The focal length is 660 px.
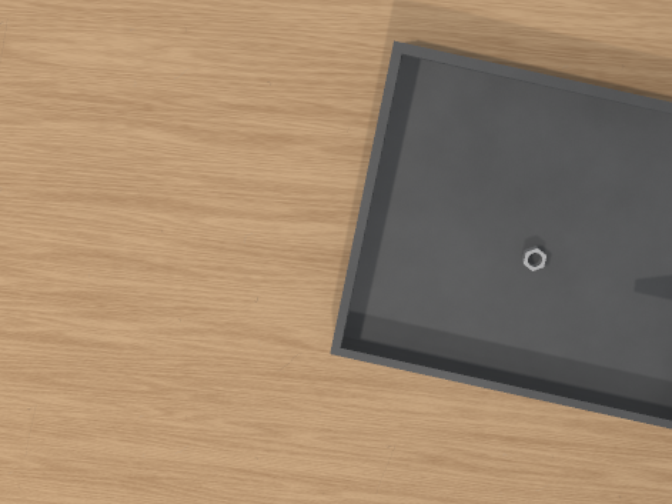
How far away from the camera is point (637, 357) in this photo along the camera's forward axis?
0.413 metres

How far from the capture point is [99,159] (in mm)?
429

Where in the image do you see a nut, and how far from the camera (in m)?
(537, 264), 0.403 m

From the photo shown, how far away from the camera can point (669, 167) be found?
38.3cm

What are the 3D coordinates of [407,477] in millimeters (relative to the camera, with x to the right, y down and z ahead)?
(50, 159, 457)

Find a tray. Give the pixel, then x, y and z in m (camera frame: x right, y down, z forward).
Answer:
(599, 216), at (0.161, -0.022, 0.395)

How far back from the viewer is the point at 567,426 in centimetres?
43.3

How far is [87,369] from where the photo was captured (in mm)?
467

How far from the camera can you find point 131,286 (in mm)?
447

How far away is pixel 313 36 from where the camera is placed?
1.294 ft

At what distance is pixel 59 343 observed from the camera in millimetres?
464

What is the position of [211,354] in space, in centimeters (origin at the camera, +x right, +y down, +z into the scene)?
(-8.4, 7.0, 45.2)
